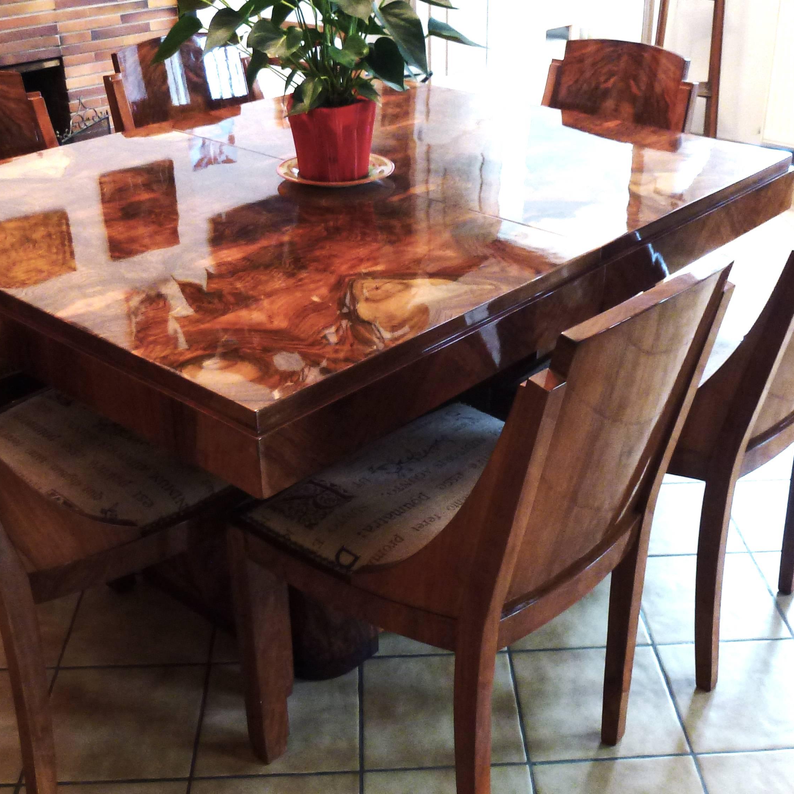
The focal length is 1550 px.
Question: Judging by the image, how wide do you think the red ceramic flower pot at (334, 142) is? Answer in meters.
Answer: Close to 0.17 metres.

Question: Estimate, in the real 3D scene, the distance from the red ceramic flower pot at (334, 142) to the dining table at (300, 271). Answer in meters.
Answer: ~0.40 metres

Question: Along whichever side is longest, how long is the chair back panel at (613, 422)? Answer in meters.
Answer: Maybe 0.49 metres.

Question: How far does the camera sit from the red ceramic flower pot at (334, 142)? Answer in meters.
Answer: Depth: 2.71 metres.

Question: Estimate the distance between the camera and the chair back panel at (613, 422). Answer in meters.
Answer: Roughly 2.06 metres.

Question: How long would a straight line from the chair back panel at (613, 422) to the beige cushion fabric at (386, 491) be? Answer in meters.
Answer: Approximately 0.45 metres.

